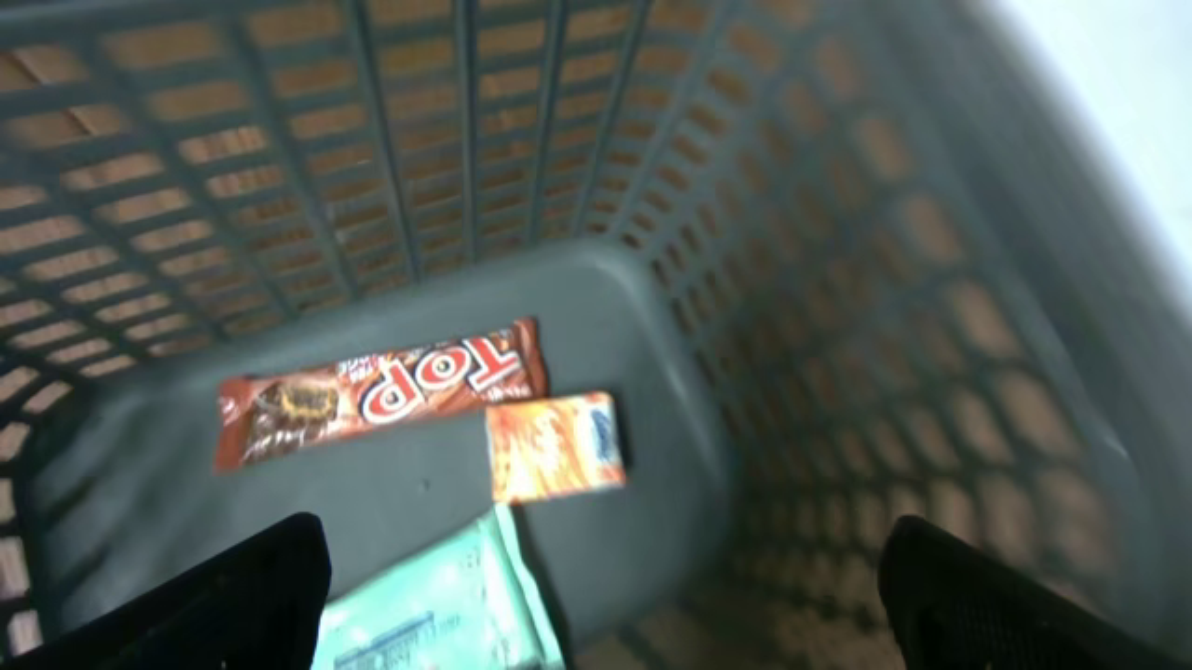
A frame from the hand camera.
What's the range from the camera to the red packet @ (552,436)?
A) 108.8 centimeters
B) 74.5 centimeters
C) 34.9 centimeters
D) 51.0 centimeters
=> C
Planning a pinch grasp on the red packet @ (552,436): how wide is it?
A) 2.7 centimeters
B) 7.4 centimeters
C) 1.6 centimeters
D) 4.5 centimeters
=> B
